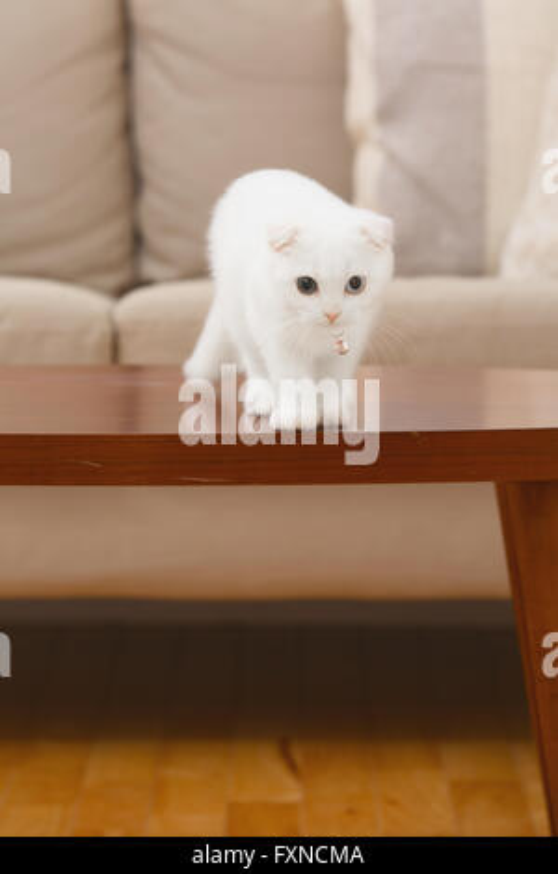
For my lab report, what is the width of the white cat, in m?
About 0.13 m.

